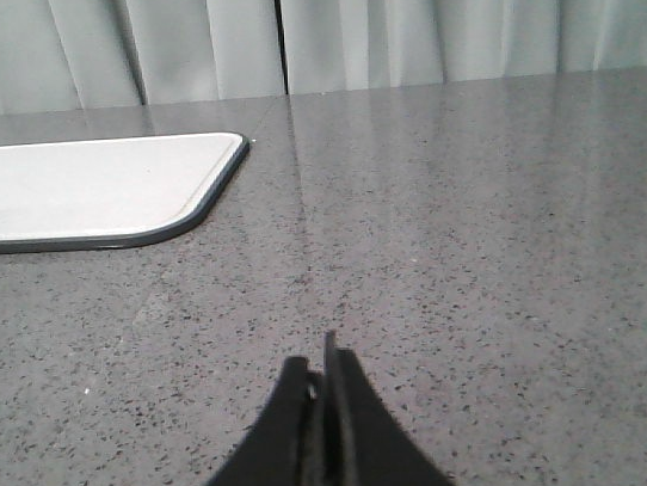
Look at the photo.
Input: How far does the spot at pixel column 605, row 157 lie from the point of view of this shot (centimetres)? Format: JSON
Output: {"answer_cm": 46}
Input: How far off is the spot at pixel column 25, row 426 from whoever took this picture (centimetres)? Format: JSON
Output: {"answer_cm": 24}
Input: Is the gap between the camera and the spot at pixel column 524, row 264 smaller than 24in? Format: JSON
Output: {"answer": true}
